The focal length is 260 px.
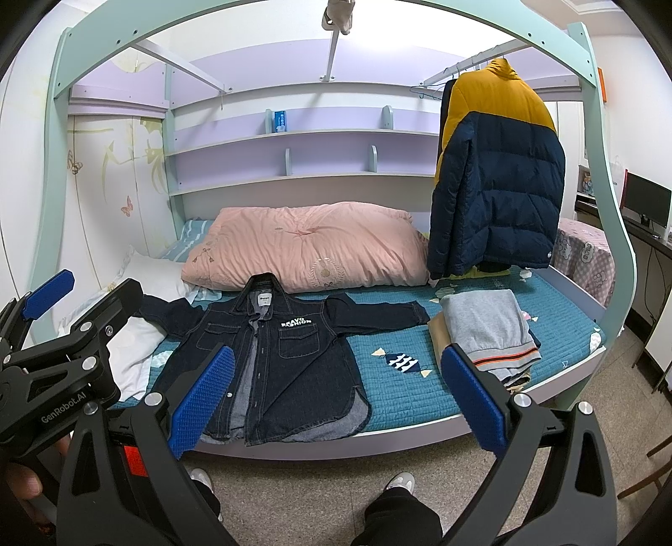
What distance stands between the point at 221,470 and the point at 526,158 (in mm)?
1567

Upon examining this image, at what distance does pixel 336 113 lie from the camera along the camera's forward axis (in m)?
1.247

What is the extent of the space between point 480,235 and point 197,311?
102.7 cm

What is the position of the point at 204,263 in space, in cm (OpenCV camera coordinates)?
(-51.0, -3.6, 90.3)

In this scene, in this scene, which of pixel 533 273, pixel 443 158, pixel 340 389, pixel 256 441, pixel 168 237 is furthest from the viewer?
pixel 168 237

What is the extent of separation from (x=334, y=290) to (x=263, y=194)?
2.497 feet

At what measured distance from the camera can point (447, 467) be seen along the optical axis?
2.224ft

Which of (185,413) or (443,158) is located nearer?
(185,413)

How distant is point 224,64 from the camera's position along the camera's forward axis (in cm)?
101.3

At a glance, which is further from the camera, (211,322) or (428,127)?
(428,127)

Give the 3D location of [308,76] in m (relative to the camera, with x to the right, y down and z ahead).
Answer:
(-0.159, -1.089, 1.120)

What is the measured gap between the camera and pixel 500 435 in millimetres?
61

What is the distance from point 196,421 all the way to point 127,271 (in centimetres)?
115.0

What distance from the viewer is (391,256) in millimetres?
916

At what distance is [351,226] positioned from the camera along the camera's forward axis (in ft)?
3.204

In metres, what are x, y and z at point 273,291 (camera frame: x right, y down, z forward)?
(-0.232, 0.067, 0.921)

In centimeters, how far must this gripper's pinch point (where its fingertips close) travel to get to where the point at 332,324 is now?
67.7

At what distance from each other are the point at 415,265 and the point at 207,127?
1.358 meters

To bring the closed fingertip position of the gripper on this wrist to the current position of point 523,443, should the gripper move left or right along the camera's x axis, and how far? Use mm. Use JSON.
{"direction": "right", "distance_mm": 55}

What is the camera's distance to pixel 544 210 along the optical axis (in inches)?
27.34

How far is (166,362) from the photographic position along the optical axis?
588 millimetres

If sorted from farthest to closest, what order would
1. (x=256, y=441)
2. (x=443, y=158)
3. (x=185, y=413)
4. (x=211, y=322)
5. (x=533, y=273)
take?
1. (x=533, y=273)
2. (x=211, y=322)
3. (x=443, y=158)
4. (x=256, y=441)
5. (x=185, y=413)

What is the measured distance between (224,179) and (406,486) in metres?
1.674

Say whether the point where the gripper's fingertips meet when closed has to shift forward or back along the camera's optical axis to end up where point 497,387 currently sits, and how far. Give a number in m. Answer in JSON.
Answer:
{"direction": "back", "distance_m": 0.050}

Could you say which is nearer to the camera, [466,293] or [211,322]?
[466,293]

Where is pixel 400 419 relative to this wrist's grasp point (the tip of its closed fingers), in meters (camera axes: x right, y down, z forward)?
(0.143, 0.293, 0.372)

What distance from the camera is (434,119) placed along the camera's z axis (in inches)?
50.81
